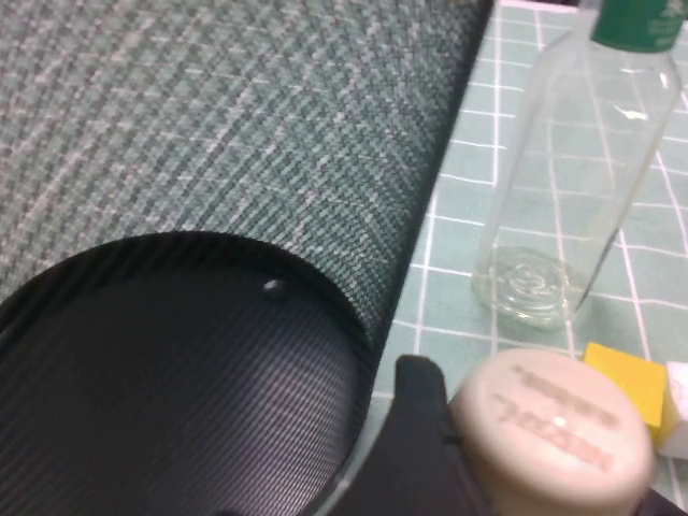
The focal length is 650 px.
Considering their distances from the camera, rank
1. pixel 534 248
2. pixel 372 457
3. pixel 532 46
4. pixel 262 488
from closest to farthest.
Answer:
1. pixel 372 457
2. pixel 262 488
3. pixel 534 248
4. pixel 532 46

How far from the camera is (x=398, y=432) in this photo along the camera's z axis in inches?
3.14

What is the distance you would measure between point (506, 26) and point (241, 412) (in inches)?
17.26

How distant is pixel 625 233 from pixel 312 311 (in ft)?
0.642

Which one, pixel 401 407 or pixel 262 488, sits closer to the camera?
pixel 401 407

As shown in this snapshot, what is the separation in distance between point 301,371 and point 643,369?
148 millimetres

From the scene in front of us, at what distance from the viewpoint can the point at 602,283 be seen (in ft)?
1.179

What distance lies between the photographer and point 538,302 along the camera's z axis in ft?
1.076

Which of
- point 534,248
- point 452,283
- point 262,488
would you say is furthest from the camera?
point 452,283

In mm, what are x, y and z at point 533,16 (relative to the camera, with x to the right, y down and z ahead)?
(175, -227, 592)

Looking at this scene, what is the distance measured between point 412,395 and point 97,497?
20.7 centimetres

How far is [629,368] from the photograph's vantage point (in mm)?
276

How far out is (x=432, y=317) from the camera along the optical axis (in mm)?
341

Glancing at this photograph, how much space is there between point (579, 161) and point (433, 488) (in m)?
0.234

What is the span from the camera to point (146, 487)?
0.258 m

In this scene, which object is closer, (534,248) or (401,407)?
(401,407)

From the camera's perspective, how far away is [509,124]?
18.34 inches

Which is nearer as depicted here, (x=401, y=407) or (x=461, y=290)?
(x=401, y=407)

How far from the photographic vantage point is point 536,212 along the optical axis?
29.5 centimetres

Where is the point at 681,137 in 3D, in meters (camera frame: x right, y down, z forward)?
(0.239, -0.091, 0.459)

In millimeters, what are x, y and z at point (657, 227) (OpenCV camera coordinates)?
(188, -23, 387)

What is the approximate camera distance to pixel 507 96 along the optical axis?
48.7 centimetres

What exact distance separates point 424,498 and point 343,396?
0.776 ft
